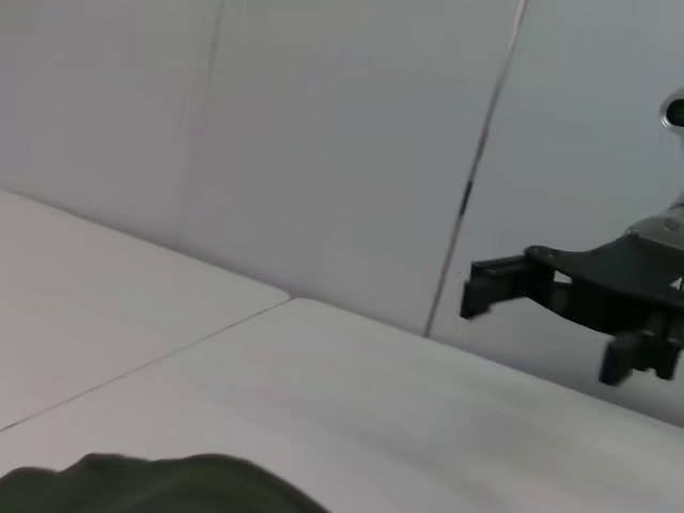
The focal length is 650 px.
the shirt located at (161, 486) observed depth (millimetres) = 418
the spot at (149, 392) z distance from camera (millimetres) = 541
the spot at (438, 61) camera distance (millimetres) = 787
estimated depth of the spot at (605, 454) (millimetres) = 619
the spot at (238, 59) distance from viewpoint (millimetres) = 881
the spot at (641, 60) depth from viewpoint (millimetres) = 712
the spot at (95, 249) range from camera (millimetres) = 880
